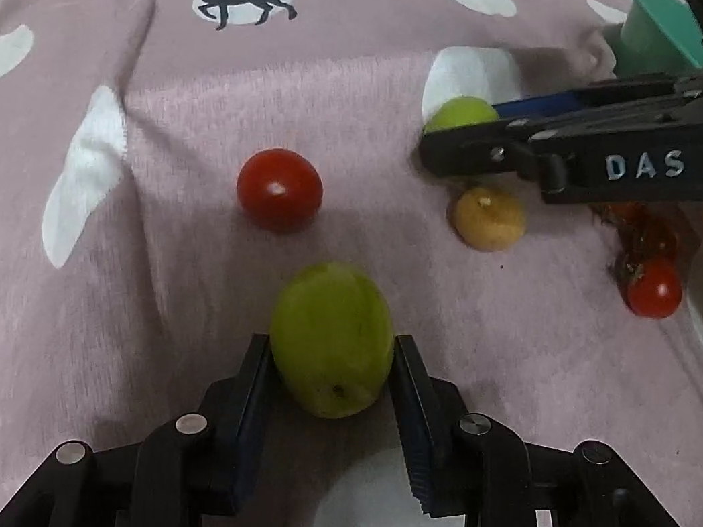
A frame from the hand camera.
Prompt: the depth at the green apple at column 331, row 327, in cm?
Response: 10.1cm

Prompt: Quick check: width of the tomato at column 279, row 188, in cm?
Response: 3.1cm

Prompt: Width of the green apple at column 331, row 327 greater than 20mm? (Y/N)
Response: Y

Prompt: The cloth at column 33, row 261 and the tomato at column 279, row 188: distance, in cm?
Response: 10.4cm

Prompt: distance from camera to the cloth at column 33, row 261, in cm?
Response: 13.2cm

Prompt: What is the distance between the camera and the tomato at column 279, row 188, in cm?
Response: 13.9cm

